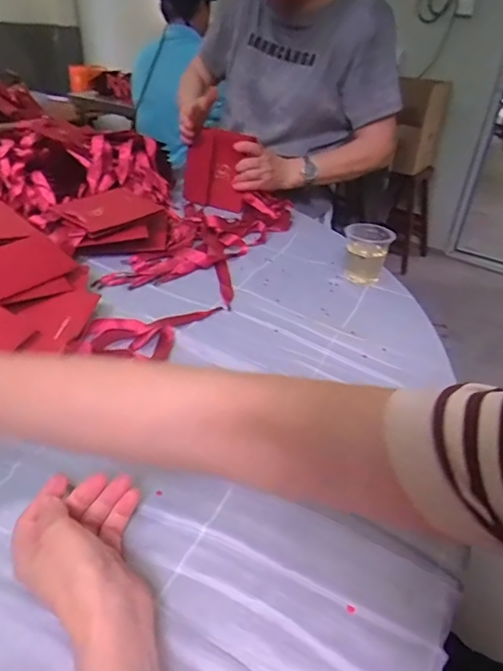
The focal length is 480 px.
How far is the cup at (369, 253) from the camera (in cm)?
73.3
